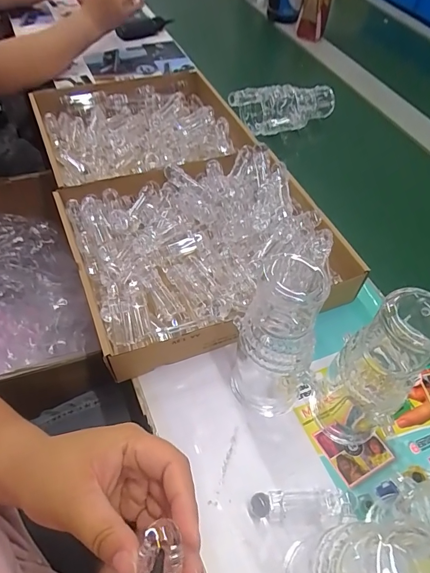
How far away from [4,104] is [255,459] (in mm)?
950

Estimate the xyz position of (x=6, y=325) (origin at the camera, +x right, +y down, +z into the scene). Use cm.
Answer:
(-36.9, 7.3, 69.2)

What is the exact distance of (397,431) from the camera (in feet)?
1.272

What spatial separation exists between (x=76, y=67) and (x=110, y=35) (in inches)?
4.91

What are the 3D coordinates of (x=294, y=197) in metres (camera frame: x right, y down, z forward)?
(0.109, -0.117, 0.546)

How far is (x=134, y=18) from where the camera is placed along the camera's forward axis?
3.001ft

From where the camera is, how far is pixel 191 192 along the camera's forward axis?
54.7cm

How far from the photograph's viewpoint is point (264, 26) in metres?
1.173

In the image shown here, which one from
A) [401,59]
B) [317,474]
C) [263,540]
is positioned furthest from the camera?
[401,59]

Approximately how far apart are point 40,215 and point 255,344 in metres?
0.640

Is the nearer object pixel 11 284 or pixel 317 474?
pixel 317 474

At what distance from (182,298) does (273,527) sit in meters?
0.270

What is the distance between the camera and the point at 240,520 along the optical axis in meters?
0.328

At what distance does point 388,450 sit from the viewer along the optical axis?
0.374 metres

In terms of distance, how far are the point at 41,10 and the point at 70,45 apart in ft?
0.780

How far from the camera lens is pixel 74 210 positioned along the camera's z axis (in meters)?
0.530

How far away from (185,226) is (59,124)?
0.314 metres

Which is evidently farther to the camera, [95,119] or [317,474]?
[95,119]

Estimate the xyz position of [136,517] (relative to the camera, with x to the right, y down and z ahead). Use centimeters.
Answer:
(-4.9, 14.5, 22.6)

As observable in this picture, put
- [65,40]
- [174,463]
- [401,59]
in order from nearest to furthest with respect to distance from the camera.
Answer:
1. [174,463]
2. [65,40]
3. [401,59]

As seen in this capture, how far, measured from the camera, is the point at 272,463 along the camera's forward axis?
36.0 centimetres

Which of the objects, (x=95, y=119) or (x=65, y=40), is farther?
(x=65, y=40)

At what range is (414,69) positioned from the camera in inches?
47.59
